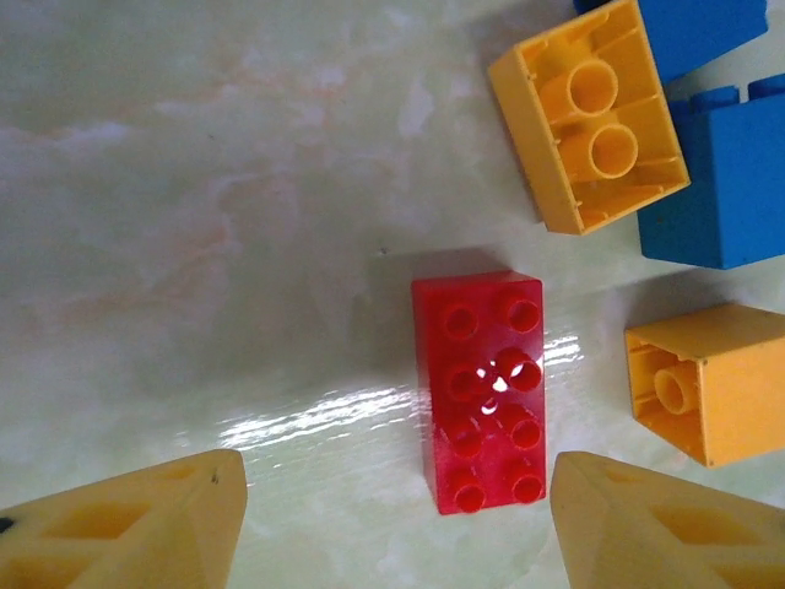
- To grab the blue brick near (724,221) from the side while staying clear of the red lego near (478,324), approach from its right or left side, camera's view? Format: JSON
- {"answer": "right"}
- If a person described the blue brick near (724,221) as being to the left of the red lego near (478,324) here, did they get it right? Format: JSON
- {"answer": "no"}
